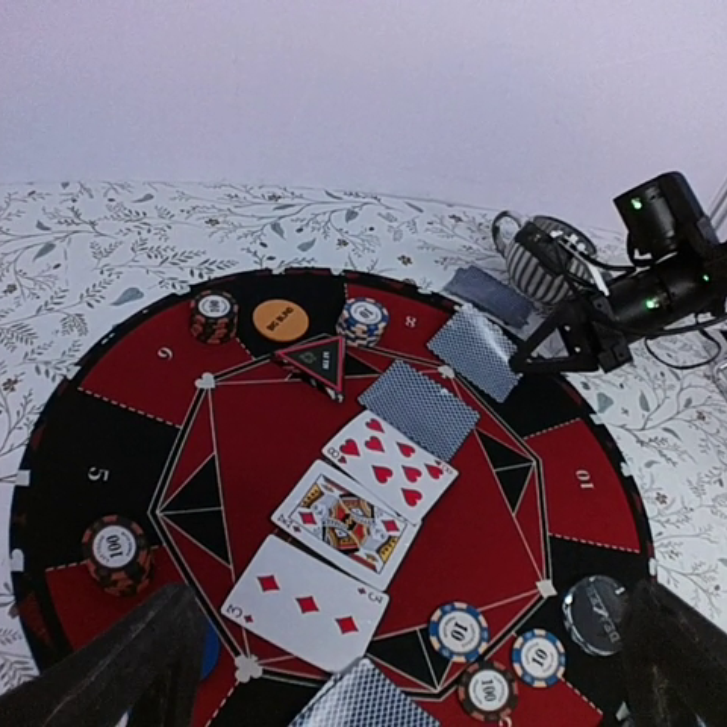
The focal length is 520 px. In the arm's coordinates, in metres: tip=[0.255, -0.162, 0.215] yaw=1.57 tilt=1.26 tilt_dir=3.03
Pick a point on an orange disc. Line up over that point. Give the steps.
Orange disc: pixel (282, 321)
Where the gripper would land: (292, 710)
Error right in the image: about -0.048 m
Error up in the image: about 0.297 m
Image right, in the arm's axes = (cos(yaw), sin(yaw)) = (cos(1.57), sin(1.57)) = (0.001, 1.000)
Image up, in the arm's axes = (-sin(yaw), cos(yaw)) = (-1.000, 0.001)
Move = error right * image right + error up * image up = -0.048 * (0.001, 1.000) + 0.297 * (-1.000, 0.001) = (-0.297, -0.048) m
Target = tip + move = (0.255, -0.162) + (-0.297, -0.048) = (-0.042, -0.210) m
Length of the move = sqrt((-0.297)^2 + (-0.048)^2) = 0.301 m
Lined up before moving (within 0.02 m)? 0.301 >= 0.02, so no
